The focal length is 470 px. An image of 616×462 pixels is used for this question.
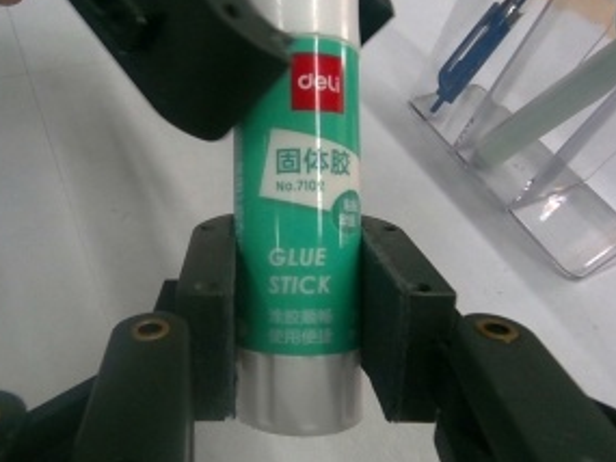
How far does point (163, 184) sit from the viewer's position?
0.662ft

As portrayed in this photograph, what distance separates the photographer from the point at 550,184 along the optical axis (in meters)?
0.214

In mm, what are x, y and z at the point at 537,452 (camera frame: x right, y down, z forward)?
(23, 22, 50)

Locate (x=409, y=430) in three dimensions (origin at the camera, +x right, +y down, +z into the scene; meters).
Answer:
(0.034, 0.068, 0.164)

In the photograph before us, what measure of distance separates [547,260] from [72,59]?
25.6 centimetres

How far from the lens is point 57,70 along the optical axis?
0.751ft

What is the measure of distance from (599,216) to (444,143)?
0.084 meters

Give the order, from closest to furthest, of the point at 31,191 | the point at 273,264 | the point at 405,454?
the point at 273,264
the point at 405,454
the point at 31,191

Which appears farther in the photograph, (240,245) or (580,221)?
(580,221)

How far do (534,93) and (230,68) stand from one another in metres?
0.175

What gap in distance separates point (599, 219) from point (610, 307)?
0.143 ft

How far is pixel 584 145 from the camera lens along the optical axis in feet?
0.643

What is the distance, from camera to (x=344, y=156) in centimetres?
8.0

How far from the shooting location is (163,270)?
17.7cm

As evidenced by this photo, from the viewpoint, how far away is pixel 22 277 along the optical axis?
0.530ft

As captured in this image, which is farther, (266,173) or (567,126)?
(567,126)

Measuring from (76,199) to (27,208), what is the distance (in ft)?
0.064

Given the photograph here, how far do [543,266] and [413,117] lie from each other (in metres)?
0.102

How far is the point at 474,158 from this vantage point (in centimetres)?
24.6

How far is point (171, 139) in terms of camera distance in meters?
0.219

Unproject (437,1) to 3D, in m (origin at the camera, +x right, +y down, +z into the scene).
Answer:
(0.095, -0.171, 0.361)

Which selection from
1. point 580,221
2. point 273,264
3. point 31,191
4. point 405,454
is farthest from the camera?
point 580,221
